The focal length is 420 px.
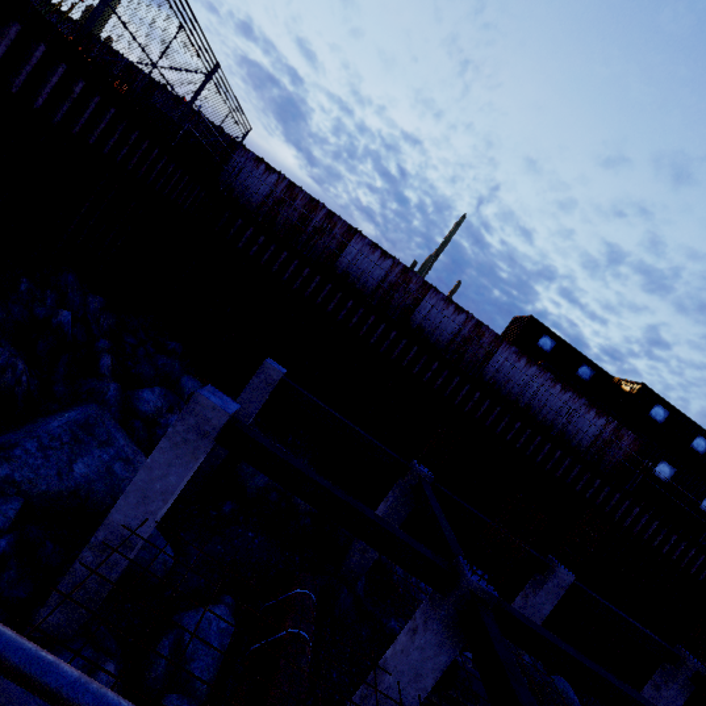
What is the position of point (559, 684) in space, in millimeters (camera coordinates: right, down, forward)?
(6401, 10199, 12863)

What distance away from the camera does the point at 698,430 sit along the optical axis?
21.3 meters

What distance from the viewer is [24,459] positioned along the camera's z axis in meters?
8.03

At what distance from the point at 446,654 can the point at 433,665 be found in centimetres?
28

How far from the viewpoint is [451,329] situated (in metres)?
18.3

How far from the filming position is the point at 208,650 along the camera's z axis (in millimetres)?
7926

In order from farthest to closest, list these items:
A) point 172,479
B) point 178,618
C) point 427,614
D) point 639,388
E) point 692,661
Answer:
point 639,388 > point 692,661 > point 178,618 > point 427,614 > point 172,479

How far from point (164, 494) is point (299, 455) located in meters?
9.22

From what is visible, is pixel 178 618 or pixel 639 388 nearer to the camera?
pixel 178 618

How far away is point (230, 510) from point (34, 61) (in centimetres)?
1027

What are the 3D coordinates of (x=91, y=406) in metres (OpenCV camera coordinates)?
(-5.93, 1.20, 9.82)

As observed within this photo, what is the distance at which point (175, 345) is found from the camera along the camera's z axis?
14987 mm

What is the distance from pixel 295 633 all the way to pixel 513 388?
1361 cm

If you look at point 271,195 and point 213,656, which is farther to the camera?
point 271,195

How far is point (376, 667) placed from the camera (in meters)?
7.18

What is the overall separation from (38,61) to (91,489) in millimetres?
7904

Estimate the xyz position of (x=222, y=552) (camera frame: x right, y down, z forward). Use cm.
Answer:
(-321, 495, 1065)

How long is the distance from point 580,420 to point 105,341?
18.6m

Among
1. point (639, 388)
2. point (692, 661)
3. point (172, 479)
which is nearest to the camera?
point (172, 479)

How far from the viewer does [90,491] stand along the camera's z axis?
8.99 meters

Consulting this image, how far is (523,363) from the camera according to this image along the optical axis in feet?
60.5

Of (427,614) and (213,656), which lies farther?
(213,656)

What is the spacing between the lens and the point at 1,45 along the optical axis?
20.8 ft
